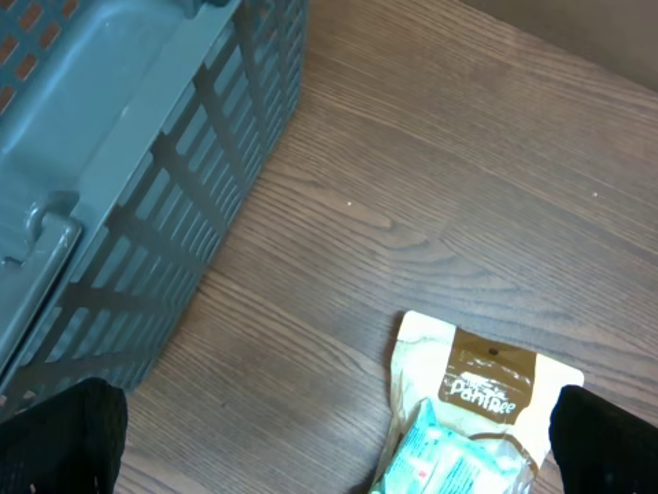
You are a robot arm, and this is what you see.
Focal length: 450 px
To move the grey plastic lattice basket at [92, 114] to the centre of the picture, should it be slid left or right?
right
Which way should I slide the picture under the crop box to centre the grey plastic lattice basket at [92, 114], right or left?
right
In a sideways sweep starting at the far left edge of the camera view, does the gripper line up with the packet at [476, 386] before or after its current spot?
after
